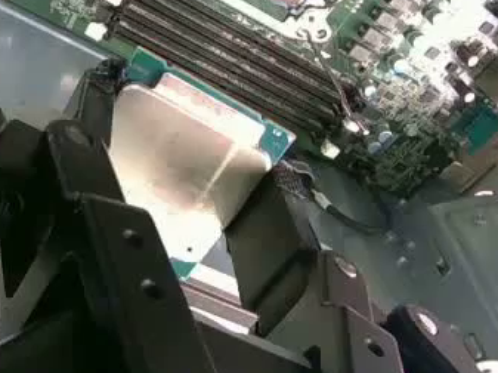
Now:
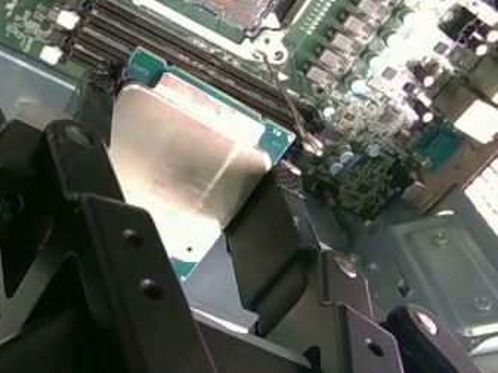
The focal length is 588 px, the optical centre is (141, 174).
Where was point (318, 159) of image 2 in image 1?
[356, 137]
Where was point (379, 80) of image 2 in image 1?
[421, 60]
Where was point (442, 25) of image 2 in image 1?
[489, 5]
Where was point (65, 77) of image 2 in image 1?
[108, 53]
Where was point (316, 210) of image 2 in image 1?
[353, 190]
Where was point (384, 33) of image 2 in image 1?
[430, 12]
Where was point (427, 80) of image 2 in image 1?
[471, 60]
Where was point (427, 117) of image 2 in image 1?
[469, 97]
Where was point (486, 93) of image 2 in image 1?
out of view
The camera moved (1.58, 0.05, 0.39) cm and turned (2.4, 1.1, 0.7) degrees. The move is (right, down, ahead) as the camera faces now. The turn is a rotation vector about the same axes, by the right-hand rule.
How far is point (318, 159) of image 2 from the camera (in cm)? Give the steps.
Match in image 1: (356, 137)
Lens distortion: small
Without the rotation = (356, 137) rotated by (-2.4, -1.1, -0.7) degrees = (343, 159)
Disparity in x = 343 - 318 = 25 px
Pixels from centre = 343 - 141 = 202 px
Depth = (focal length × move right - pixels from centre × move ahead) / disparity = (588 × 1.58 - 202 × 0.39) / 25 = (929.04 - 78.78) / 25 = 850.26 / 25 = 34.0 cm
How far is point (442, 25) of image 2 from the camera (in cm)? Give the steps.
Match in image 1: (489, 5)
Lens distortion: too large to triangulate
Depth by eye ≈ 29.9 cm
